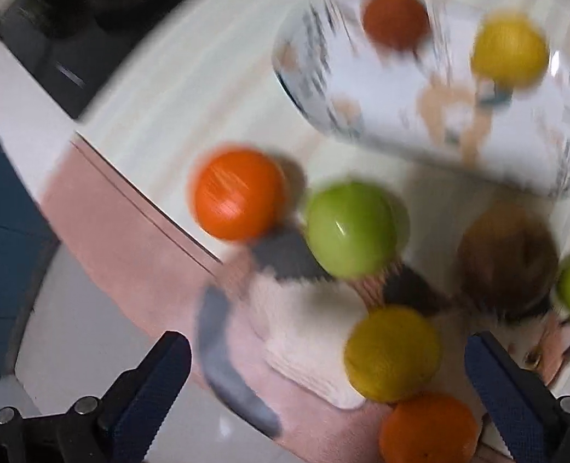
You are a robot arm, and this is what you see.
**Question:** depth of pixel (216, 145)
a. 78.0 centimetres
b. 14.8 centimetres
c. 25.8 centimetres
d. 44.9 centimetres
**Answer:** c. 25.8 centimetres

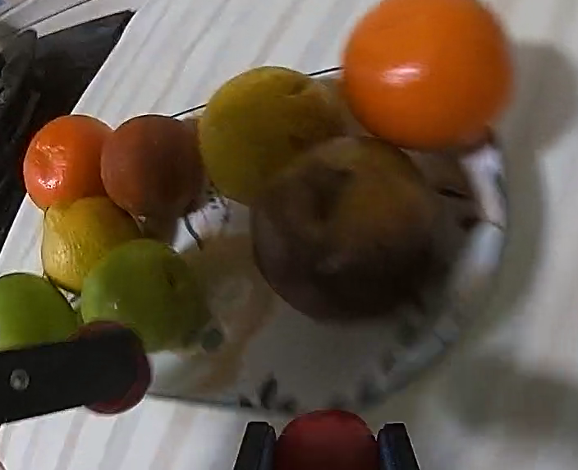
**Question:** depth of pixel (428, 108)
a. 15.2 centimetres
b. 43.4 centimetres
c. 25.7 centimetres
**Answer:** a. 15.2 centimetres

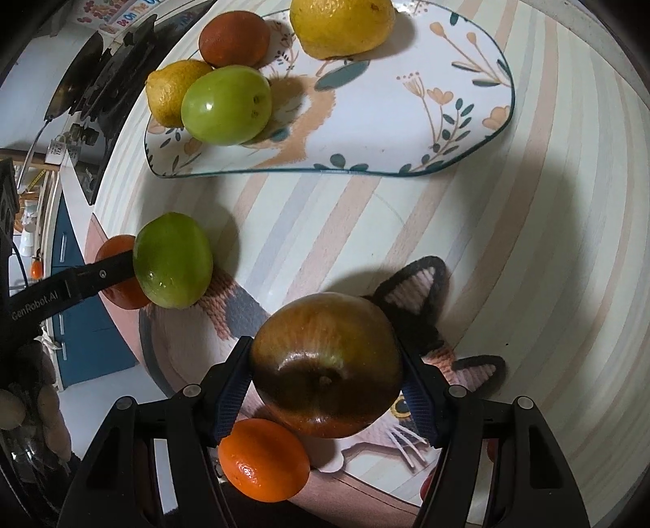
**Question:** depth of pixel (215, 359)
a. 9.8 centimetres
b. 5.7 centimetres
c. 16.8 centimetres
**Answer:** c. 16.8 centimetres

